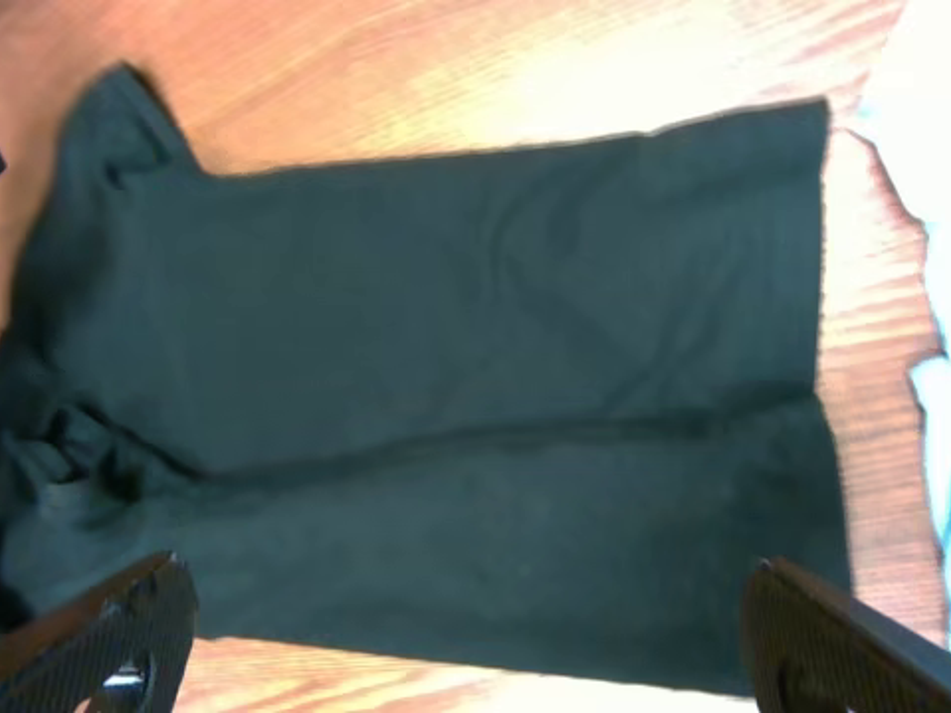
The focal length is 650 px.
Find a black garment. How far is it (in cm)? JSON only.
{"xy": [415, 385], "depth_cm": 38.1}
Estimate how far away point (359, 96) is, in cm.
39.0
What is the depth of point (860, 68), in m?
0.296
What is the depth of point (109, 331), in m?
0.456
